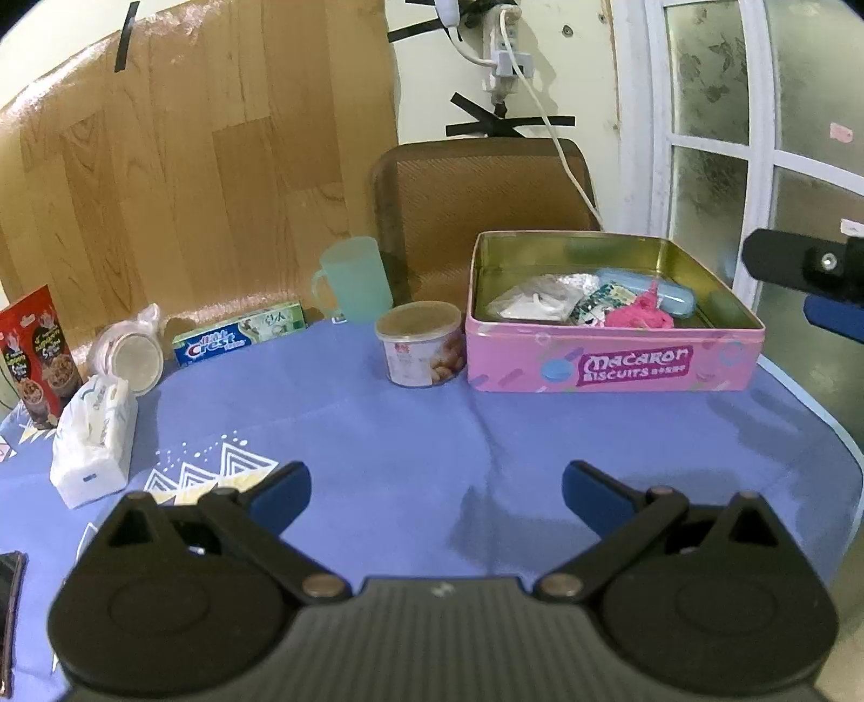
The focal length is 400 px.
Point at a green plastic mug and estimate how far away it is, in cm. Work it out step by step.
Location: (352, 267)
Endpoints: (312, 293), (385, 273)
Apparent size = sqrt((385 - 312)**2 + (293 - 273)**2) = 76 px
Physical size ~ 10.3 cm
Distance from the camera = focal length * physical size / apparent size = 400 * 10.3 / 76 = 54.2 cm
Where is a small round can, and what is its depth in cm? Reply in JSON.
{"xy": [421, 337], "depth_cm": 35.1}
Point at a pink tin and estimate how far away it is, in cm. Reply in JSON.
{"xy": [715, 349], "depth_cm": 30.2}
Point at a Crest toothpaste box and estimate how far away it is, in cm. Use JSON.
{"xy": [262, 325], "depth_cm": 50.6}
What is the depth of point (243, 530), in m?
0.07
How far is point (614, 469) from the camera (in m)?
0.27
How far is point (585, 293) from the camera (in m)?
0.42
